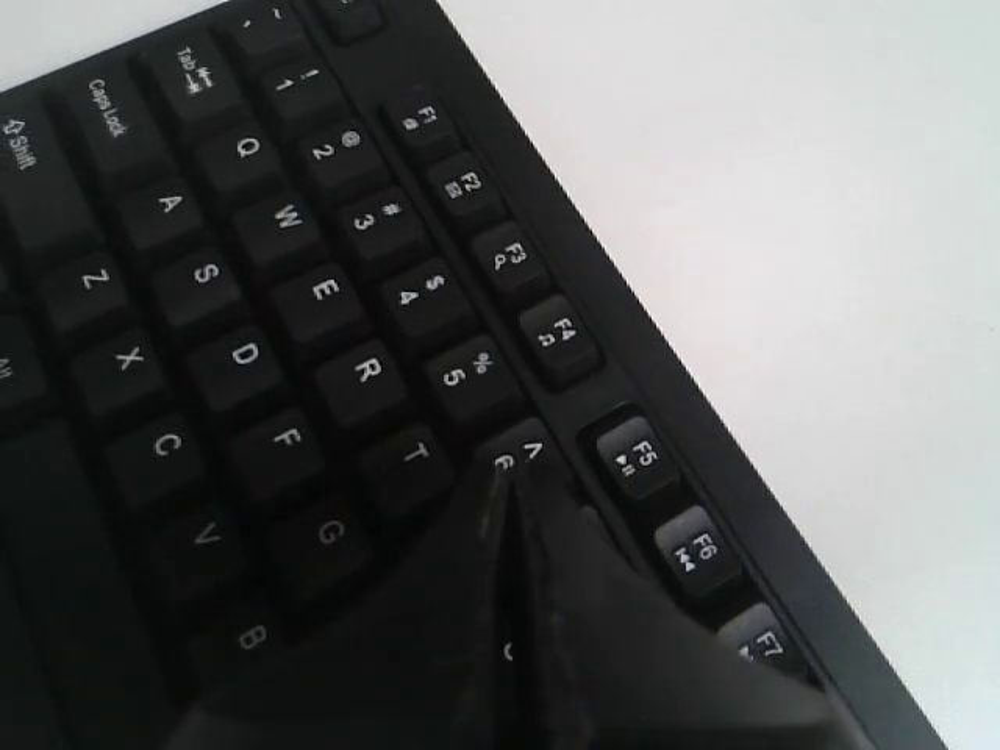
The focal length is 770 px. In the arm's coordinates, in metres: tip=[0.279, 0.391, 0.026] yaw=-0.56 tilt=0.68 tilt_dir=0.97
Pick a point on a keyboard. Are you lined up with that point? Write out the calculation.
Keyboard: at (303, 282)
Spot straight below the gripper: (501, 566)
Offset right in the image ≈ -0.040 m
Offset up in the image ≈ 0.054 m
Image right, in the arm's axes = (cos(yaw), sin(yaw)) = (cos(-0.56), sin(-0.56)) = (0.847, -0.531)
Image up, in the arm's axes = (-sin(yaw), cos(yaw)) = (0.531, 0.847)
Move = offset right × image right + offset up × image up = -0.040 × (0.847, -0.531) + 0.054 × (0.531, 0.847) = (-0.005, 0.067) m
Target = tip + move = (0.279, 0.391) + (-0.005, 0.067) = (0.274, 0.458) m
Distance to move = √((-0.005)² + 0.067²) = 0.067 m
Lined up (within 0.02 m)? 0.067 ≥ 0.02, so no
